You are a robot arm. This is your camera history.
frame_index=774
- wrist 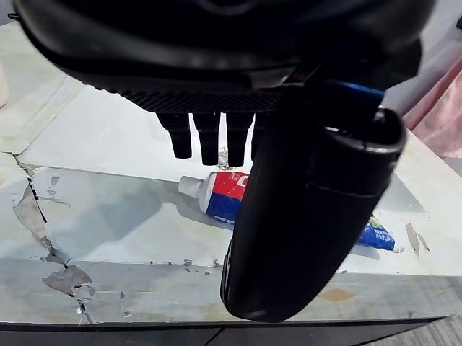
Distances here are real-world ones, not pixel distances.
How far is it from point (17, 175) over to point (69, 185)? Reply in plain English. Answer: Close to 1.6 in.
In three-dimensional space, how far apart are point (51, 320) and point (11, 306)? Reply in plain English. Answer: It comes to 1.7 in.
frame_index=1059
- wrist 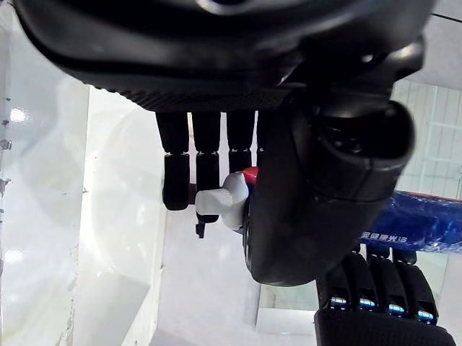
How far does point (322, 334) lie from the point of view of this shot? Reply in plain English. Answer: Close to 5.7 in.
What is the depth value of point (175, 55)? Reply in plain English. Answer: About 1.7 in from the camera.
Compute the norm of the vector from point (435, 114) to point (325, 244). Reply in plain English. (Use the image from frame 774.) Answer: Approximately 30.8 in.
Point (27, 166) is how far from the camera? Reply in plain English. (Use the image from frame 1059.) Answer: Point (27, 166) sits about 5.9 in away.
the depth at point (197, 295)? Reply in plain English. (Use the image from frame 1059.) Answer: It's roughly 26.0 in from the lens.
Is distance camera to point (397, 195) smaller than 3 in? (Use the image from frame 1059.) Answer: no
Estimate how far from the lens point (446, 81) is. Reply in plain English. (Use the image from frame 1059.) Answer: I'd say 23.0 in.
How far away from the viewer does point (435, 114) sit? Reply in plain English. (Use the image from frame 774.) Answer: 23.9 in.
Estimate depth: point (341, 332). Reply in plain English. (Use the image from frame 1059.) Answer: 5.6 in.
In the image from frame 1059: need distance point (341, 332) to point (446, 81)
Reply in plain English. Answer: Looks like 29.4 in.
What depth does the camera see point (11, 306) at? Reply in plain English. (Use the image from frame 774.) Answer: 7.5 in.
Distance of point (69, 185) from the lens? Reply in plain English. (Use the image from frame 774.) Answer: It's roughly 7.2 in from the lens.
